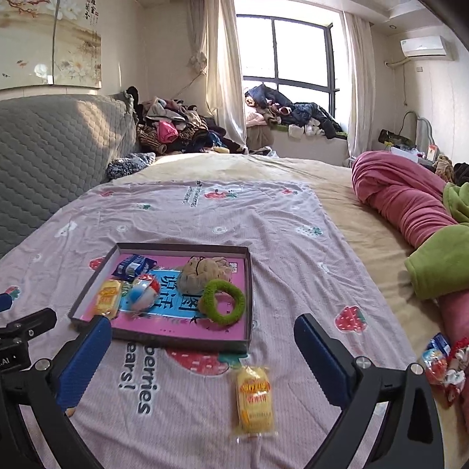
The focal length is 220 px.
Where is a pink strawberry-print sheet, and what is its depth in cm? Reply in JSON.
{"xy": [153, 407], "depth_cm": 22.0}
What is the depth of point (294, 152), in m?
2.412
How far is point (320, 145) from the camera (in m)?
2.290
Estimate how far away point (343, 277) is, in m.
0.394
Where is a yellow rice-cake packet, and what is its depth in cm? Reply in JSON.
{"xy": [253, 385], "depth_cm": 22.1}
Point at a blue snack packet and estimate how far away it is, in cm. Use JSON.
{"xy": [135, 264], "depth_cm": 43.0}
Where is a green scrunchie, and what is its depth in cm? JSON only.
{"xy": [207, 308], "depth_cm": 32.4}
